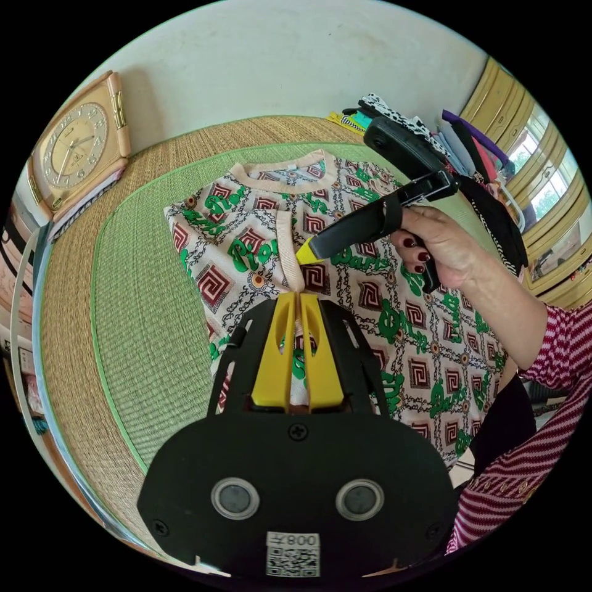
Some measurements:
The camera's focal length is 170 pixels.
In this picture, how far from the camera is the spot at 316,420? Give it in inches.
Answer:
2.0 inches
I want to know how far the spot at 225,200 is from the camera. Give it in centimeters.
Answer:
23.4 centimeters
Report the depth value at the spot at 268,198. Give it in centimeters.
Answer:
24.6 centimeters
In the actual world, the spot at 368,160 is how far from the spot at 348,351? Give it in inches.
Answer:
22.1 inches
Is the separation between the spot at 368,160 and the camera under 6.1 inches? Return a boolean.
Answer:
false
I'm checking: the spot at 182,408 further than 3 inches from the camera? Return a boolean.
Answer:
true
